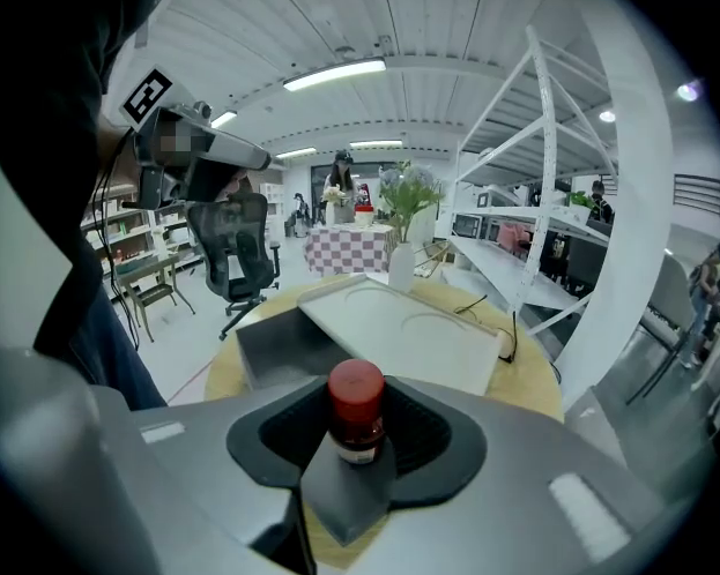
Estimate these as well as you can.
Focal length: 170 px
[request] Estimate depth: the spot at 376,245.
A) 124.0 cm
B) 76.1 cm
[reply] A
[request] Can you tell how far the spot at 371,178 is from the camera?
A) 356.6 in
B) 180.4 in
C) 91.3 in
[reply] B
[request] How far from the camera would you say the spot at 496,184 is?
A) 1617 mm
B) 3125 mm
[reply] A
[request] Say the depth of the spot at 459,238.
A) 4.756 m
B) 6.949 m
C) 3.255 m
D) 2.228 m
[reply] D
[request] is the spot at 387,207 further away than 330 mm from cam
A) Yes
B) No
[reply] A
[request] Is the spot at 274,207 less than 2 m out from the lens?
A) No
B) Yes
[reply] A
